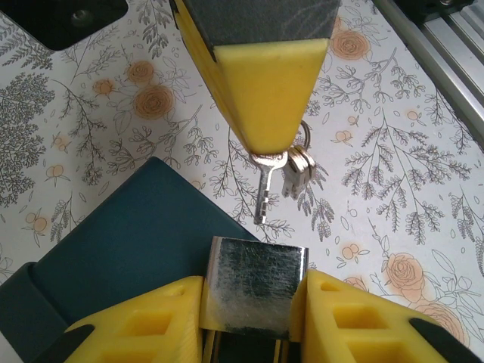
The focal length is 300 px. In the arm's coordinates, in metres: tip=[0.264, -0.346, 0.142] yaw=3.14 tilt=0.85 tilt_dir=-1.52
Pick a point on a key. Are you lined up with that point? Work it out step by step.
Key: at (268, 162)
Where the gripper would land if it went straight down: (250, 289)
Error right in the picture ≈ 0.007 m
Error up in the picture ≈ 0.043 m
Picture right, in the arm's axes = (cos(yaw), sin(yaw)) = (cos(3.14), sin(3.14)) = (-1.000, 0.002)
Picture up, in the arm's axes = (-sin(yaw), cos(yaw)) = (-0.002, -1.000)
Move = error right × picture right + error up × picture up = 0.007 × (-1.000, 0.002) + 0.043 × (-0.002, -1.000) = (-0.007, -0.043) m
Target = tip + move = (0.264, -0.346) + (-0.007, -0.043) = (0.257, -0.389) m
Length of the move = √((-0.007)² + (-0.043)²) = 0.044 m
Lined up (within 0.02 m)? 0.044 ≥ 0.02, so no
